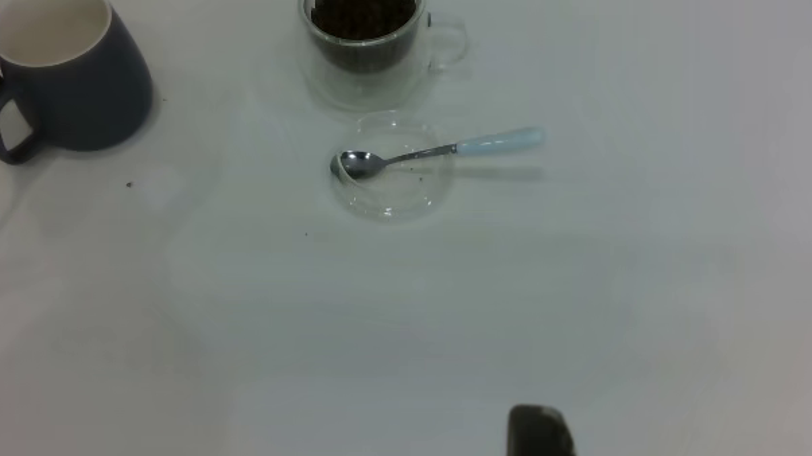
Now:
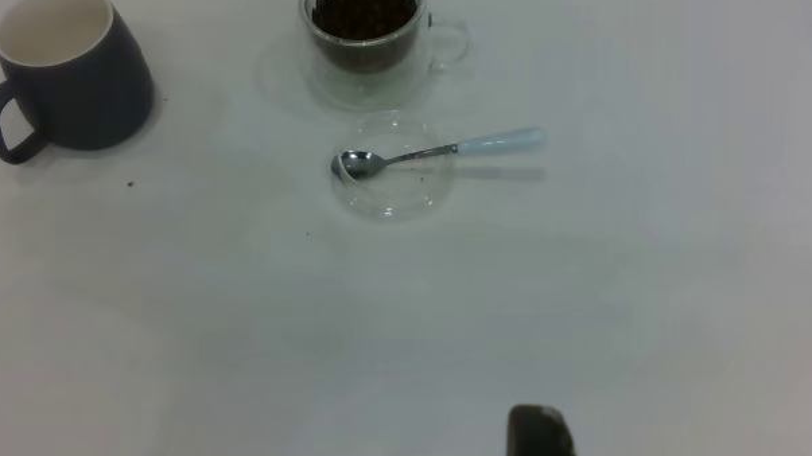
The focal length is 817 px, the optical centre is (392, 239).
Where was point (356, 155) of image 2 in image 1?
[355, 155]
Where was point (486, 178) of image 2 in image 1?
[485, 178]
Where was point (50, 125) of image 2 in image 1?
[49, 126]
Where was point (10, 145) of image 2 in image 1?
[8, 146]
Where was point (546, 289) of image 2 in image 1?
[545, 290]
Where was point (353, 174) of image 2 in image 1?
[352, 174]
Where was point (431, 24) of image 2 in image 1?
[430, 24]
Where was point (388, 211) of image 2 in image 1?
[387, 212]
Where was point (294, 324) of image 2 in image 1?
[293, 325]
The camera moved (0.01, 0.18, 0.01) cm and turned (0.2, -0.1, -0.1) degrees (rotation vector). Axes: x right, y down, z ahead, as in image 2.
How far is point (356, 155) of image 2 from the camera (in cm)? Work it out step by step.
In image 1: (355, 155)
Lens distortion: small
Without the rotation = (355, 155) rotated by (-0.2, 0.1, 0.1) degrees = (357, 158)
Disparity in y = 158 − 155 = 3 px, too small to triangulate
Depth by eye ≈ 57.8 cm
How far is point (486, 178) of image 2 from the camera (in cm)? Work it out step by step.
In image 1: (485, 178)
Lens distortion: small
Without the rotation = (485, 178) rotated by (-0.2, 0.1, 0.1) degrees = (487, 181)
Disparity in y = 181 − 178 = 3 px, too small to triangulate
Depth by eye ≈ 56.9 cm
